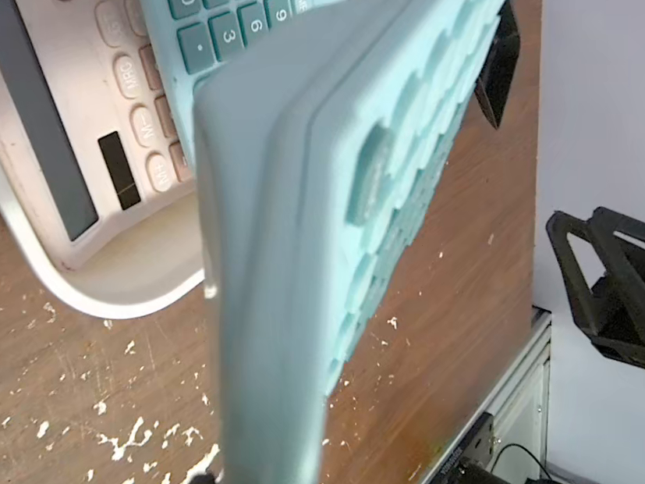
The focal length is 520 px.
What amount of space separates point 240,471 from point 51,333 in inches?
8.52

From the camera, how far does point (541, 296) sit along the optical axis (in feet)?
2.769

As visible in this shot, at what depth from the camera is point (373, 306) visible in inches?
4.82

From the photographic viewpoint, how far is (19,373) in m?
0.233

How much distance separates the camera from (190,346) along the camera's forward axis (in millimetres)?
315

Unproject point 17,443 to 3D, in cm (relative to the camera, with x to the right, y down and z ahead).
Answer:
(-14.7, 9.1, 23.9)

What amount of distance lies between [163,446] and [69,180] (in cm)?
17.9

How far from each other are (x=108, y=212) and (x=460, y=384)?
1.706 ft

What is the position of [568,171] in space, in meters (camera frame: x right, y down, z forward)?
(0.311, -0.090, 0.745)

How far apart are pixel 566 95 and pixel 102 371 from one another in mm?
649

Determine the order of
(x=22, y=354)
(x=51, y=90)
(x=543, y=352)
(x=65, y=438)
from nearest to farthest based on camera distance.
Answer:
(x=51, y=90)
(x=22, y=354)
(x=65, y=438)
(x=543, y=352)

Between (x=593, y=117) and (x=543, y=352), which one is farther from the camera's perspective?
(x=543, y=352)

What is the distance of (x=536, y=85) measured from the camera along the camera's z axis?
663 millimetres

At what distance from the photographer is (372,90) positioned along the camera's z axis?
0.066m

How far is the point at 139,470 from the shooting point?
302 mm

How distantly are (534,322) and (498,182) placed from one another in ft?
0.994

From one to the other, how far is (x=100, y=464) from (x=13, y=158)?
17.6 cm

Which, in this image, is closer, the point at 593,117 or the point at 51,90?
the point at 51,90

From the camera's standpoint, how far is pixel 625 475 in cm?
90.7

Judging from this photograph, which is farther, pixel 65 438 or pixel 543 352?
pixel 543 352

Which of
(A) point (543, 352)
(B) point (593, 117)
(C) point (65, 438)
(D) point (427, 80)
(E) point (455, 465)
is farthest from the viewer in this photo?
(A) point (543, 352)

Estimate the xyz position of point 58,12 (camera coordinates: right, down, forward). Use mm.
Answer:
(-103, -84, 186)

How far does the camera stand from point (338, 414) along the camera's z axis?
460 millimetres
